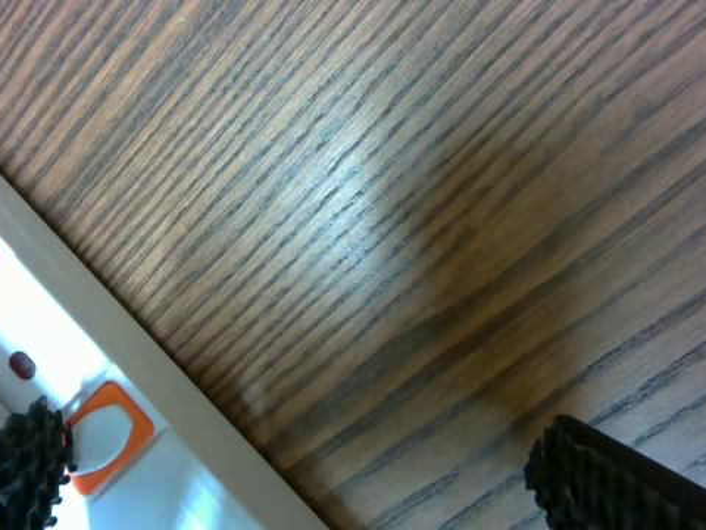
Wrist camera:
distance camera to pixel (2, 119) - 12.1 cm
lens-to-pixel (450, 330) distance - 10.9 cm
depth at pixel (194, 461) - 10.2 cm
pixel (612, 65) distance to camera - 9.8 cm
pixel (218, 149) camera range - 11.2 cm
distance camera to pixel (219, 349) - 11.9 cm
